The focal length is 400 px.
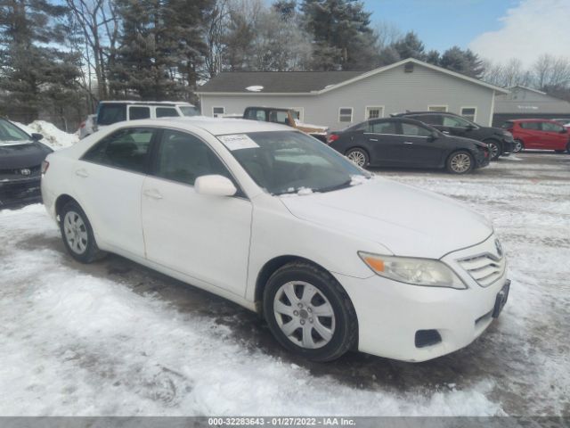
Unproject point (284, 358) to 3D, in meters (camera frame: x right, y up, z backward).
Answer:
(0.00, -1.00, -2.77)

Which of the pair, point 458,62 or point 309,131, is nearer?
point 309,131

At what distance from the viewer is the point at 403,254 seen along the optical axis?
2.35 m

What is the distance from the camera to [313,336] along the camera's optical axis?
2.67 m

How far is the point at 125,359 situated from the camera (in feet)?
8.95

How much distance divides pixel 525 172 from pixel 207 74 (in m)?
32.0

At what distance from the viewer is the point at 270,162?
330cm

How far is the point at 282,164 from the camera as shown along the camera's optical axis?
338 centimetres

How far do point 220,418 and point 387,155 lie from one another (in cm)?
1013

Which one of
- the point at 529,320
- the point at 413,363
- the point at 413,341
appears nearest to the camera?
the point at 413,341

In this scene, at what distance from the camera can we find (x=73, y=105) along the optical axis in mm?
26875

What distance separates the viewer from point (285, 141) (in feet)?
12.2

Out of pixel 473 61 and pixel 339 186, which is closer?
pixel 339 186

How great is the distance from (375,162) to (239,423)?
10.1 metres

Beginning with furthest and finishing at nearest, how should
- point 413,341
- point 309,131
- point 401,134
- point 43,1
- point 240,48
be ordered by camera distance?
1. point 240,48
2. point 43,1
3. point 309,131
4. point 401,134
5. point 413,341

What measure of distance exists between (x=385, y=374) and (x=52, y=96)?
95.7 ft

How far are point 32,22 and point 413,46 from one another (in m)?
36.4

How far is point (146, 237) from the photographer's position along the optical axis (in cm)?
351

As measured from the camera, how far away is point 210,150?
3182 millimetres

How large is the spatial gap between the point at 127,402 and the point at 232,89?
23.3 m

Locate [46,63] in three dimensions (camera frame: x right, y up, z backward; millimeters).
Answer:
(-14926, 9402, -25203)

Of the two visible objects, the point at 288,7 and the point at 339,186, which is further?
the point at 288,7

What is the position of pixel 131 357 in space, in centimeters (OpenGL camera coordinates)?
(-105, -98, -275)
